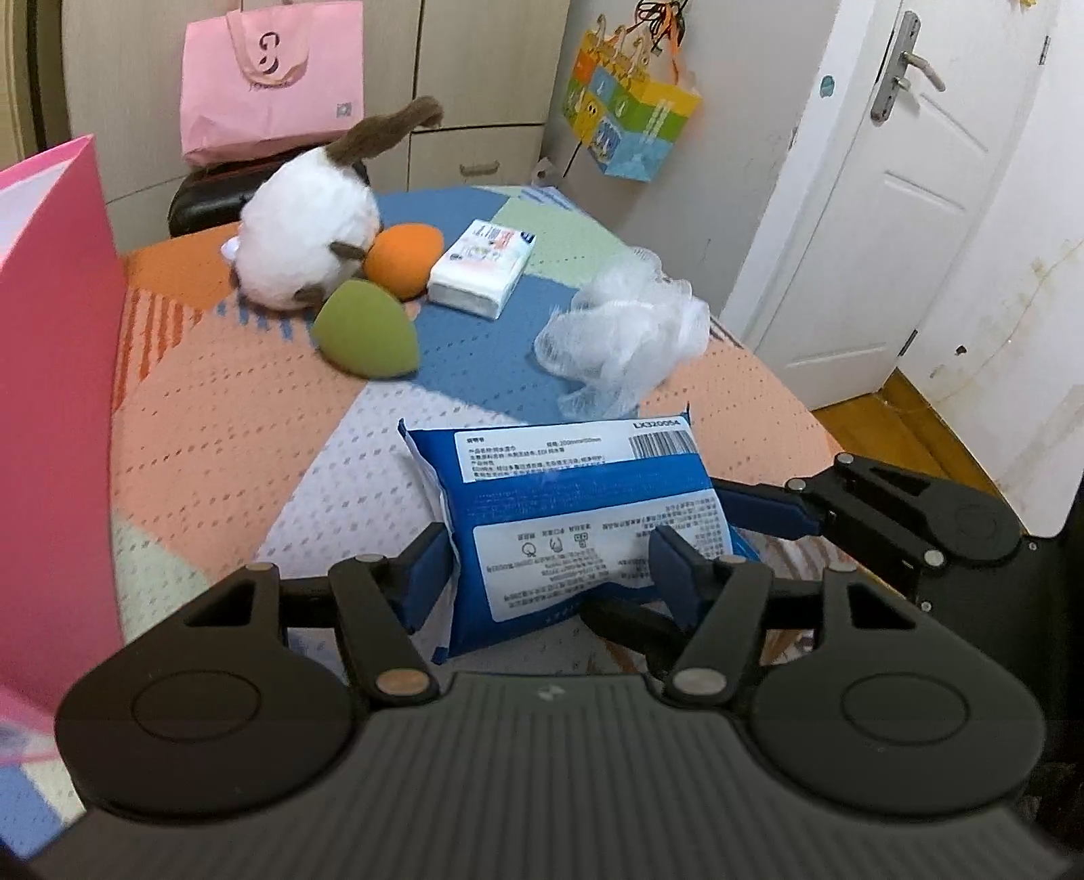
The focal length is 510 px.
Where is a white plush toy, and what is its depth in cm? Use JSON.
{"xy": [305, 231], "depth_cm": 20.8}
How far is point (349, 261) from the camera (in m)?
0.229
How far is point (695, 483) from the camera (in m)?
0.168
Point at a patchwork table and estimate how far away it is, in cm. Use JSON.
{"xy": [224, 434], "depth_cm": 18.7}
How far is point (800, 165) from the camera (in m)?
0.622
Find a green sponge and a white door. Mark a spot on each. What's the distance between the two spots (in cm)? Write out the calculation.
Green sponge: at (366, 332), depth ≈ 20.9 cm
White door: at (874, 204), depth ≈ 74.5 cm
Gap in the image plane ≈ 78.8 cm
Depth gap = 74.5 - 20.9 = 53.6 cm
Distance = sqrt(gap in the image plane^2 + depth gap^2) = sqrt(78.8^2 + 53.6^2) = 95.3 cm
